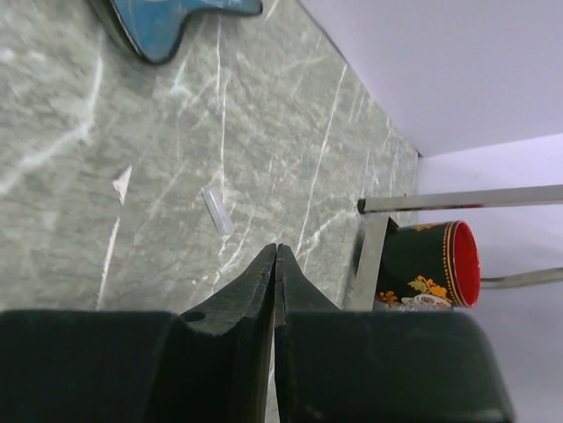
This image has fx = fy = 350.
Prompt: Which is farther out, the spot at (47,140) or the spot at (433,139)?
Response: The spot at (433,139)

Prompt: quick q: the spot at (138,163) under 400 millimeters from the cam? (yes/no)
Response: Yes

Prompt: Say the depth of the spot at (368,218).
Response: Around 520 millimeters

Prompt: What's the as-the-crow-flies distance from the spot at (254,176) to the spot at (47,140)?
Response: Around 172 millimeters

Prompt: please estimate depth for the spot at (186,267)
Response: Around 262 millimeters

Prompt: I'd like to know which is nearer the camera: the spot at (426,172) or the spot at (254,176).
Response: The spot at (254,176)

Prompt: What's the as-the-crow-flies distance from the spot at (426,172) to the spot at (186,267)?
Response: Around 648 millimeters

